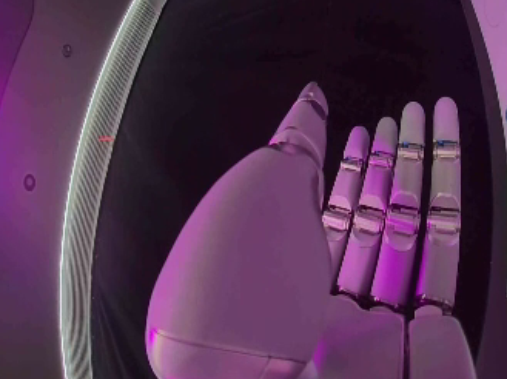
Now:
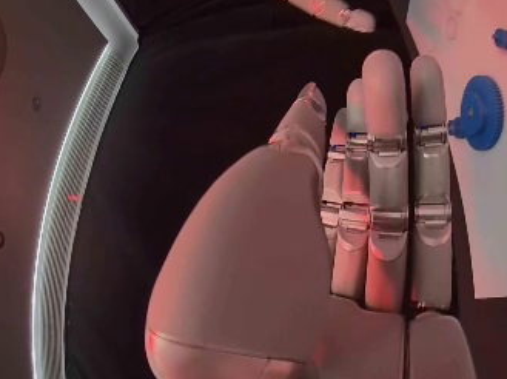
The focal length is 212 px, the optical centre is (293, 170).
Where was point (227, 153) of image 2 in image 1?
[263, 102]
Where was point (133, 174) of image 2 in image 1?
[165, 119]
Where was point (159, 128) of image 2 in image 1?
[193, 73]
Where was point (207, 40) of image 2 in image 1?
out of view
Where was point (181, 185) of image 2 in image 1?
[214, 131]
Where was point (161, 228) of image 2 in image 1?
[191, 173]
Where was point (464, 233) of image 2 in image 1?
out of view
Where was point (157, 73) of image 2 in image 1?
[192, 17]
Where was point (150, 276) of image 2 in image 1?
[178, 220]
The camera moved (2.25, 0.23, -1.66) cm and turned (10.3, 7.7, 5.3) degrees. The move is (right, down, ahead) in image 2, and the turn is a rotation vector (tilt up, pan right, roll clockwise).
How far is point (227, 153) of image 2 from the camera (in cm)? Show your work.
Match in image 1: (263, 102)
Lens distortion: too large to triangulate
Depth ≈ 64.3 cm
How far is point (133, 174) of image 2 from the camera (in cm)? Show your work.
Match in image 1: (165, 119)
Lens distortion: too large to triangulate
Depth ≈ 73.6 cm
